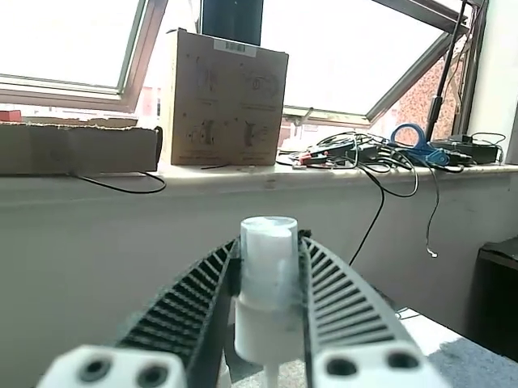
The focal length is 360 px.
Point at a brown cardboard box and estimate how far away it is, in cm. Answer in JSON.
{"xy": [222, 101], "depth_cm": 53.2}
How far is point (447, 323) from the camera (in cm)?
104.0
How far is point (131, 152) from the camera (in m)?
0.39
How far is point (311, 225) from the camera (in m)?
0.65
